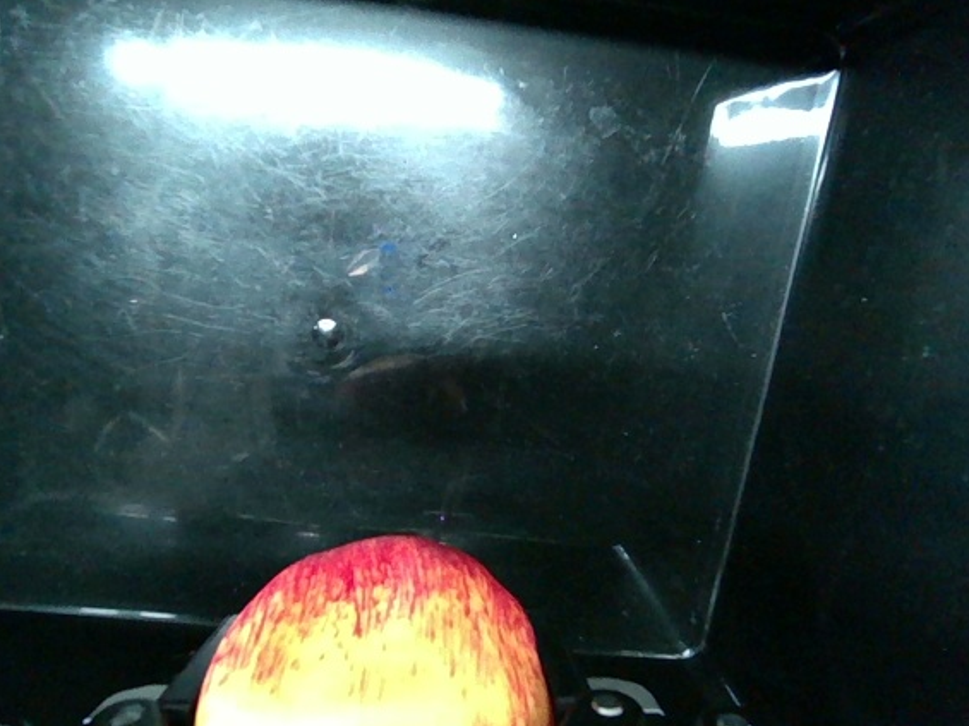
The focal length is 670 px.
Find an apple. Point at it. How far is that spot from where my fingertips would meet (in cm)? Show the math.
Where the fingertips would meet: at (392, 641), depth ≈ 16.4 cm
Apple: at (376, 666), depth ≈ 10.2 cm
Forward = object depth - fingertip depth = 10.2 - 16.4 = -6.2 cm
Right of the fingertips ≈ 0.1 cm
Down from the fingertips ≈ -2.0 cm
Total distance = √(forward² + right² + down²) = √((-6.2)² + 0.1² + (-2.0)²) = 6.5 cm
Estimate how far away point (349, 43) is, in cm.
19.5
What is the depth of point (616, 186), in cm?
20.9
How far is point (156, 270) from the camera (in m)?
0.207
